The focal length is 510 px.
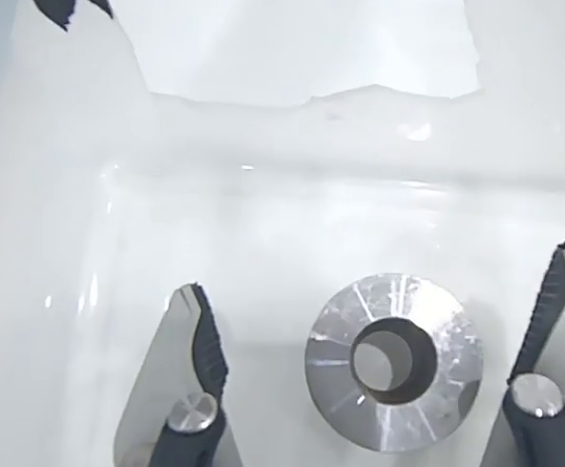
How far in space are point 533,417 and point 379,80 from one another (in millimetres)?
81

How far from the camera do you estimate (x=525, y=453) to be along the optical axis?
0.070 m

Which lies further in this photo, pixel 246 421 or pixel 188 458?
pixel 246 421

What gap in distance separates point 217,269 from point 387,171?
6.3 centimetres

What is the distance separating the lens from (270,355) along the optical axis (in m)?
0.158

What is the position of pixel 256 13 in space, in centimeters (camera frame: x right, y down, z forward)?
(-0.5, -4.2, 10.3)

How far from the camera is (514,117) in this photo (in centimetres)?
12.4

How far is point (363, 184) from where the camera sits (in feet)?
0.546

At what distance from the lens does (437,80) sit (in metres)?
0.114

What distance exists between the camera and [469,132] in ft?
0.444

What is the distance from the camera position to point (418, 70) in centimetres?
11.2

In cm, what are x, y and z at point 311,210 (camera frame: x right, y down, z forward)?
(0.8, -0.7, 16.7)

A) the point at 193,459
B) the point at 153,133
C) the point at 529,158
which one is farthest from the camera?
the point at 153,133

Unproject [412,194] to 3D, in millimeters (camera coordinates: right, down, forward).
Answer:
(41, -13, 163)

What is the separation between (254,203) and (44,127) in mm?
62

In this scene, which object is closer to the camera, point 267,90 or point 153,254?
point 267,90

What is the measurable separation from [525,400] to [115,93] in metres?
0.124

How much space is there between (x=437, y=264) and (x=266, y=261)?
0.180ft

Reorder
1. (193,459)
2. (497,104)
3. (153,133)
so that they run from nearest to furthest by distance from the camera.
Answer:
(193,459), (497,104), (153,133)

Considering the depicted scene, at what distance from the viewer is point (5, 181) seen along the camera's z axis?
0.173m

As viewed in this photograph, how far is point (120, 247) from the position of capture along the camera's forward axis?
0.174m

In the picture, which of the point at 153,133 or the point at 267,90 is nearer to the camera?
the point at 267,90

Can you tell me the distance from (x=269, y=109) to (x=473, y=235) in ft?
0.242
